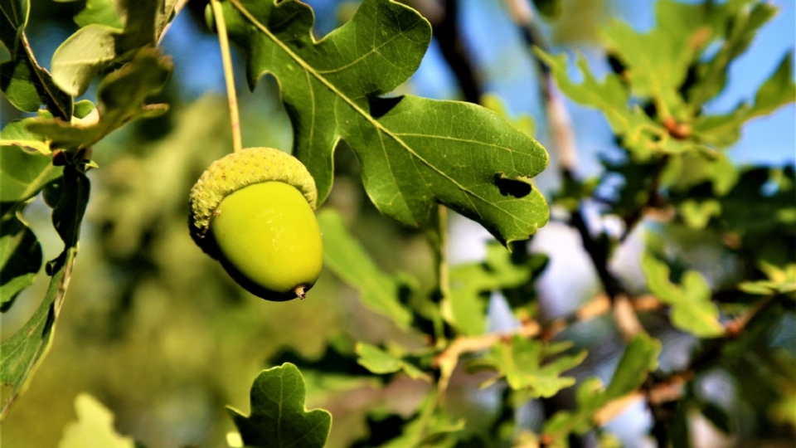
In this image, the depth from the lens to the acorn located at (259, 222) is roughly 17 centimetres.
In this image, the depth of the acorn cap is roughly 18 centimetres.
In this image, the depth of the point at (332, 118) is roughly 18 centimetres.
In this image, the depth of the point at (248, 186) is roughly 18 centimetres.
